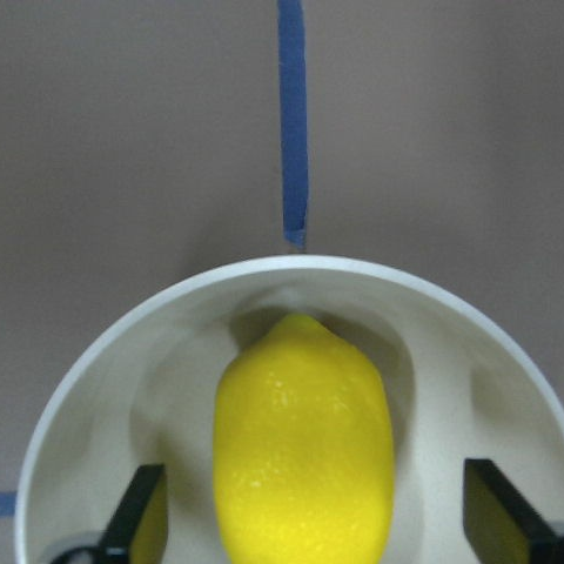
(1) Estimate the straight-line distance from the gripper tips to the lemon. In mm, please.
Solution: 4 mm
